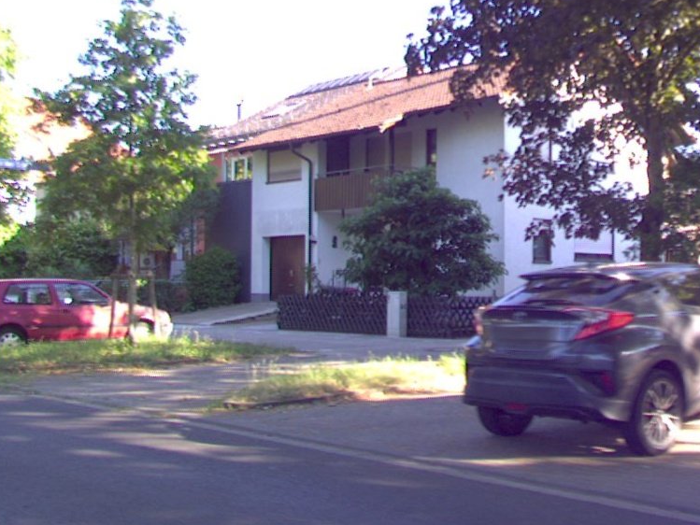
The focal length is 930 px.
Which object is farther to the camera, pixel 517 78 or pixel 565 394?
pixel 517 78

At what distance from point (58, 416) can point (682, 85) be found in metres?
11.2

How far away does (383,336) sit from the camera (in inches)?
849

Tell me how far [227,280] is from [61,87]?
16916 mm

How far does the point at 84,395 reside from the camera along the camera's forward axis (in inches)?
503

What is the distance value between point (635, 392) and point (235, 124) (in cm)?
3866

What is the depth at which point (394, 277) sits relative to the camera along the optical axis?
22.1 metres

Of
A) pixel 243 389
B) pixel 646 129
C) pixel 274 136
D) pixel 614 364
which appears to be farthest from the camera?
pixel 274 136

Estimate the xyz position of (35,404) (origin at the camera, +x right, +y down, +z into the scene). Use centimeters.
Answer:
(-361, 164, 1198)

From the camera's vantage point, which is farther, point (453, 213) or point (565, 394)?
point (453, 213)

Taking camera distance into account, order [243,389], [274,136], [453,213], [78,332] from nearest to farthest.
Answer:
[243,389] < [78,332] < [453,213] < [274,136]

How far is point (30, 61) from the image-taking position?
40776 mm

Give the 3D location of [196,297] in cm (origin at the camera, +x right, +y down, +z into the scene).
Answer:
(-484, 112, 3207)

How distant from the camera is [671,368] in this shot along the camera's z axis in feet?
23.9

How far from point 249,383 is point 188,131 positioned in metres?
5.02

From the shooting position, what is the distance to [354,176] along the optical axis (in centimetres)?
3049

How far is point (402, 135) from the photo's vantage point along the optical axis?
94.4 ft

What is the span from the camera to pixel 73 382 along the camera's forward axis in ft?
46.1

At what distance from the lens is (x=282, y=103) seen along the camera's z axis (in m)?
42.8

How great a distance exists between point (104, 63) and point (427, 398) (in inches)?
378

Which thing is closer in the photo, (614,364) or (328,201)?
(614,364)

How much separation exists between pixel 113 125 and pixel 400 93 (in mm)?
16598

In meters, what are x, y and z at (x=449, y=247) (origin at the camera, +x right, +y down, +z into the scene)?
(2.51, -0.37, 23.39)
